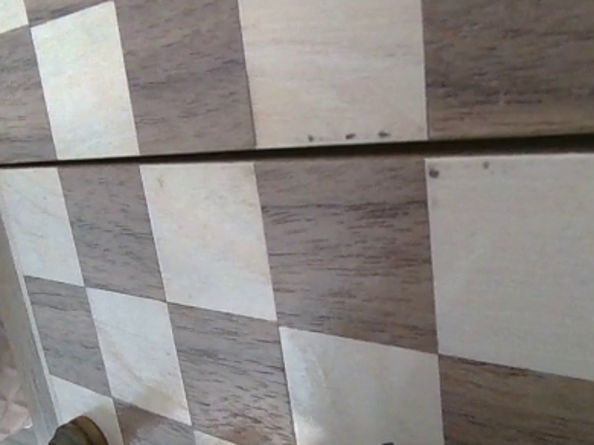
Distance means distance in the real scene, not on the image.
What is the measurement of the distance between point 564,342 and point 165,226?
0.248ft

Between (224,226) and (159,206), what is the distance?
0.059 ft

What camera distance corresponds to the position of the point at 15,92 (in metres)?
0.14

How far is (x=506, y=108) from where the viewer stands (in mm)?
71

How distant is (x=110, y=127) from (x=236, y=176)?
3.5cm

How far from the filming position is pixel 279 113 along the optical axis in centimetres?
9.3

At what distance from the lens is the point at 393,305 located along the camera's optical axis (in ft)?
0.29

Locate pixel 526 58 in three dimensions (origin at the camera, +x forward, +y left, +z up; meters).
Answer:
(0.068, -0.026, 0.019)

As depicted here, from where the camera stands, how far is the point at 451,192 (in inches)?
3.05

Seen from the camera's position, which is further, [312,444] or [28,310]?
[28,310]

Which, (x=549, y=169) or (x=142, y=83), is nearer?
(x=549, y=169)

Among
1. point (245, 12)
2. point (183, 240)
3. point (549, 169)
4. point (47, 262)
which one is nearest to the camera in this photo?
point (549, 169)

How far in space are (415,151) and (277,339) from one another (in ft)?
0.14

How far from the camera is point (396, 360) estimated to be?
0.09m

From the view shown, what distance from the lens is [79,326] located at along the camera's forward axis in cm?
15.0

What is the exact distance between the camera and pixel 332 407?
100mm

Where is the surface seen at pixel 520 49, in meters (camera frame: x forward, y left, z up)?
(0.068, -0.025, 0.020)

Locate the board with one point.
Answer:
(547, 255)
